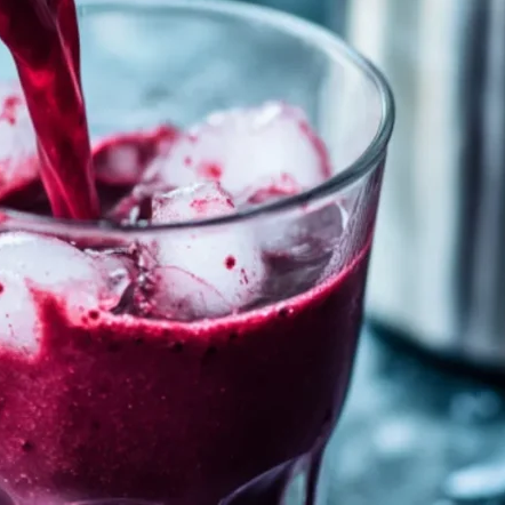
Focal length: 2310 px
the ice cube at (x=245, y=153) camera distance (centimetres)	39.6
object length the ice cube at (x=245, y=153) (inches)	1.2
